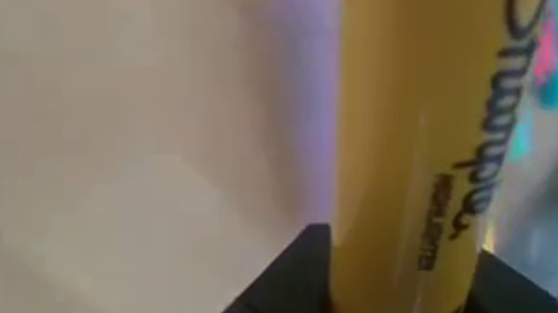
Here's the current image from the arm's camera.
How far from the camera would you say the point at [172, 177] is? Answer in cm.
17.9

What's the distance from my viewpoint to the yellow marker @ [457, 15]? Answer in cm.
4.8

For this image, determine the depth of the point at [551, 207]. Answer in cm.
25.2

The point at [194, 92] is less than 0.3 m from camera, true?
yes

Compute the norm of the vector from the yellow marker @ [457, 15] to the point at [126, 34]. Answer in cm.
13.2

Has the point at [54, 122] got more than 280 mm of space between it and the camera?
no

